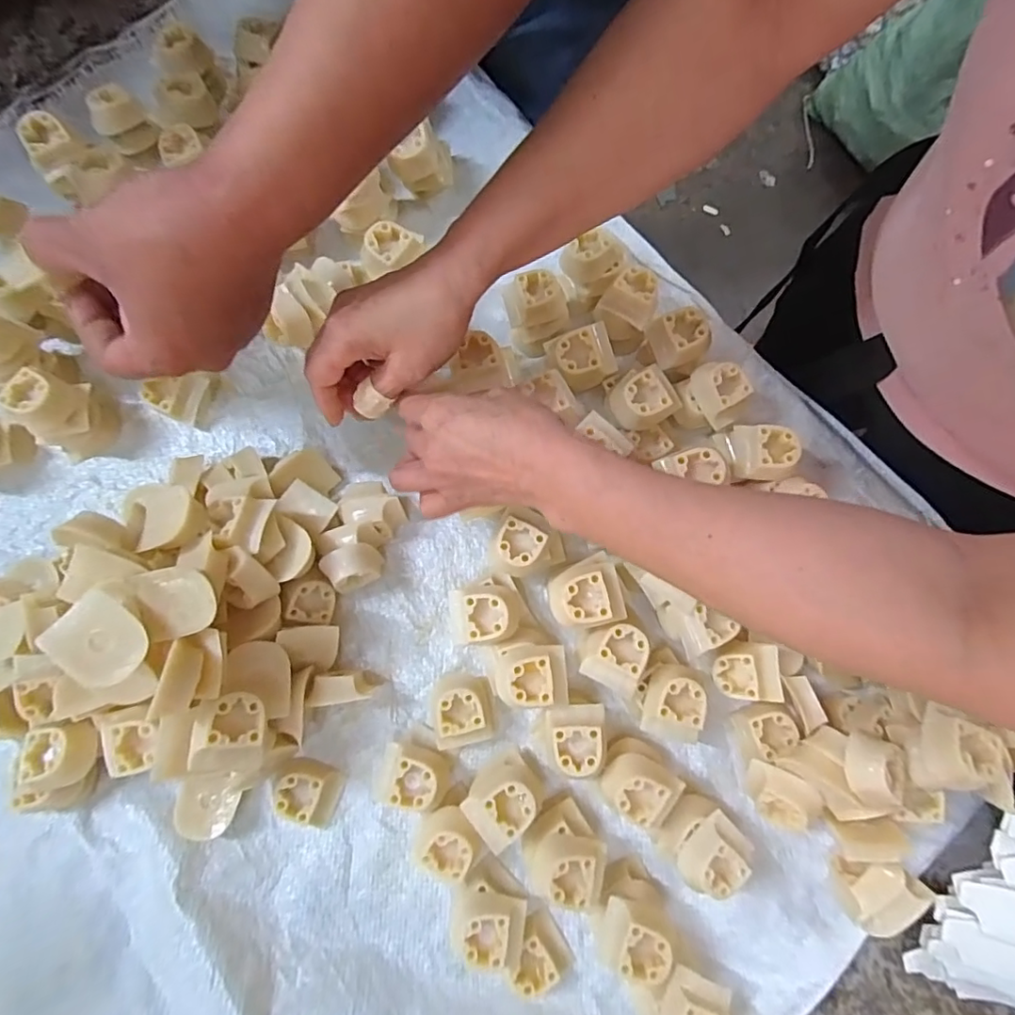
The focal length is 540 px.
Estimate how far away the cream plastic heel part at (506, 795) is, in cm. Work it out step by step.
Edge pixels: (471, 825), (536, 775)
Real size ≈ 5.4 cm
Size in pixels = √((536 - 471)² + (825 - 775)²) = 82 px
Distance = focal length · real size / size in pixels = 540 · 5.4 / 82 = 35.6 cm
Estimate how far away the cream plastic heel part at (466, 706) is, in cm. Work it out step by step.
Edge pixels: (461, 673), (461, 747)
Real size ≈ 5.1 cm
Size in pixels = 747 - 673 = 74 px
Distance = focal length · real size / size in pixels = 540 · 5.1 / 74 = 37.2 cm
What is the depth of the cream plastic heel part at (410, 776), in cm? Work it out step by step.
Edge pixels: (378, 778), (451, 778)
Real size ≈ 4.9 cm
Size in pixels = 451 - 378 = 73 px
Distance = focal length · real size / size in pixels = 540 · 4.9 / 73 = 36.2 cm
